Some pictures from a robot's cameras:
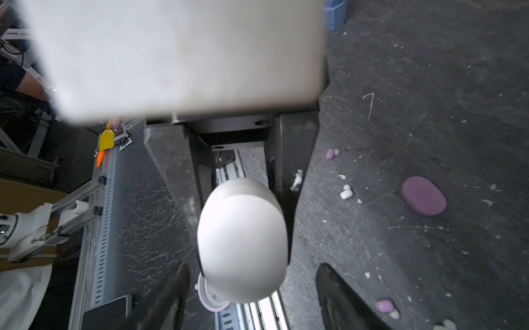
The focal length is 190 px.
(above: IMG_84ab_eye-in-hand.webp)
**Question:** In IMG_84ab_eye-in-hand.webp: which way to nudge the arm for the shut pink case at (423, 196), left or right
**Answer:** right

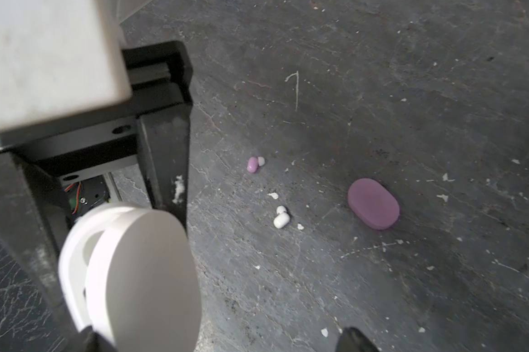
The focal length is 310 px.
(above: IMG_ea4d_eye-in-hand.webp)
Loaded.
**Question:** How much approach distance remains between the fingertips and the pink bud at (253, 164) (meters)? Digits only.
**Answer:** 0.320

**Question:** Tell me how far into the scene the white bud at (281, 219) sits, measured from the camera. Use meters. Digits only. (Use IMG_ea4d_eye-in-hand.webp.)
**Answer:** 0.386

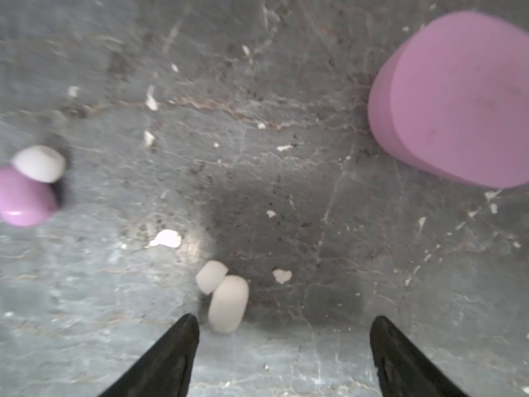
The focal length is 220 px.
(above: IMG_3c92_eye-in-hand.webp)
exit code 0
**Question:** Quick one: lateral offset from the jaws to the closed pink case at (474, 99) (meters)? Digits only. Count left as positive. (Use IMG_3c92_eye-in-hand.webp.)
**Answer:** -0.056

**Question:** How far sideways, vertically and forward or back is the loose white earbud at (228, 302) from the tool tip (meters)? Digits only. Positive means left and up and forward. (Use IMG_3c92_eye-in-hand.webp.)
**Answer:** [+0.023, +0.012, +0.002]

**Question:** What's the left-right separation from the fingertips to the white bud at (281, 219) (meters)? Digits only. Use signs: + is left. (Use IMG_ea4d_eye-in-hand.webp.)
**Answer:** -0.077

